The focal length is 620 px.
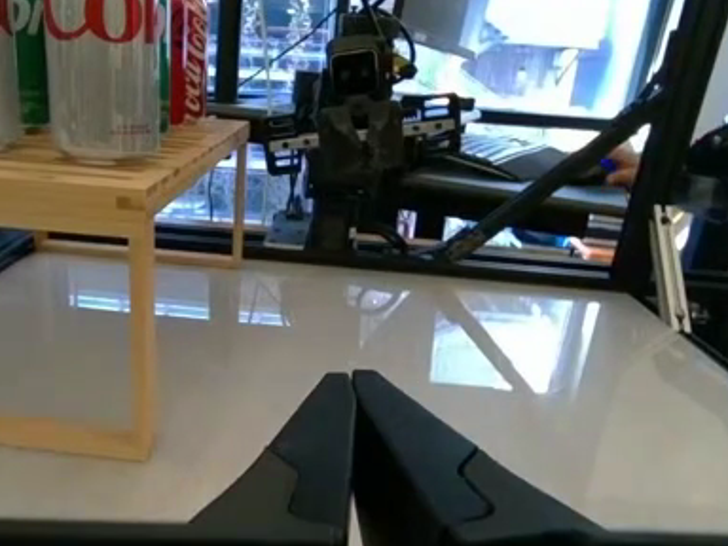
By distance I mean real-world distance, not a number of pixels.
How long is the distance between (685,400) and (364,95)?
37.4 cm

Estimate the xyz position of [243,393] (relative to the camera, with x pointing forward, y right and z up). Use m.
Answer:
(0.448, -0.090, -0.090)

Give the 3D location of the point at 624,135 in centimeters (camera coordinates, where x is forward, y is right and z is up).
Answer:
(74.3, 28.8, 15.3)

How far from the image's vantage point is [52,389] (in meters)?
0.41

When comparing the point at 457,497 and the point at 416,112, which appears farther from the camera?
the point at 416,112

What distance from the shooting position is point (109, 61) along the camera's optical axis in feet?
1.08

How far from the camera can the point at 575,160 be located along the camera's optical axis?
0.76 metres

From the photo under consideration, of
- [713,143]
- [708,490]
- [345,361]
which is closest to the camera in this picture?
[708,490]

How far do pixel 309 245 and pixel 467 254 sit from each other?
19.3 cm

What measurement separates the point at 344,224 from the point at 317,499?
2.301 feet

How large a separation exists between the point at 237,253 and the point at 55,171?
0.39 metres

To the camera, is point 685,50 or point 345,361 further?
point 685,50

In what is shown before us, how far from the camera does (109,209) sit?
11.97 inches

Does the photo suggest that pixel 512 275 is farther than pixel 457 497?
Yes

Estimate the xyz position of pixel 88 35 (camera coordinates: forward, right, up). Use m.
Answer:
(0.323, -0.152, 0.131)

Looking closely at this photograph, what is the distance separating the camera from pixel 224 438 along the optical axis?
1.280ft

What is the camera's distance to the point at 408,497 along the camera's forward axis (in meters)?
0.07

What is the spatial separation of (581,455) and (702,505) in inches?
2.79

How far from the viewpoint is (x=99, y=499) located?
0.32m

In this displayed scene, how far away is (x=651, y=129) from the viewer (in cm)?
74.2

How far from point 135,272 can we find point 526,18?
2.97 metres

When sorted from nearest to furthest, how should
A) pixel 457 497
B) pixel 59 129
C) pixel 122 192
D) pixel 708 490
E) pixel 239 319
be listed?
pixel 457 497 → pixel 122 192 → pixel 59 129 → pixel 708 490 → pixel 239 319

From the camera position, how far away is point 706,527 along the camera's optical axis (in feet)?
1.26
